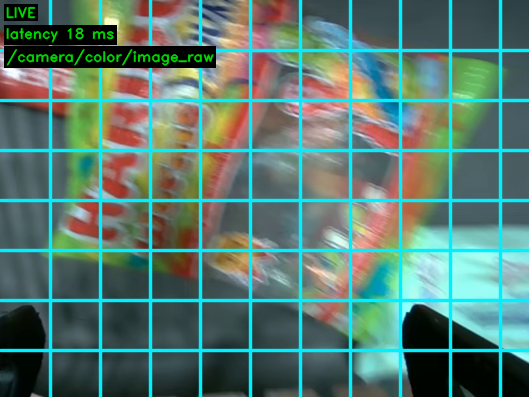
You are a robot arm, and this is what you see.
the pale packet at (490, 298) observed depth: 0.18 metres
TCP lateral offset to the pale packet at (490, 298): Right: 0.13 metres
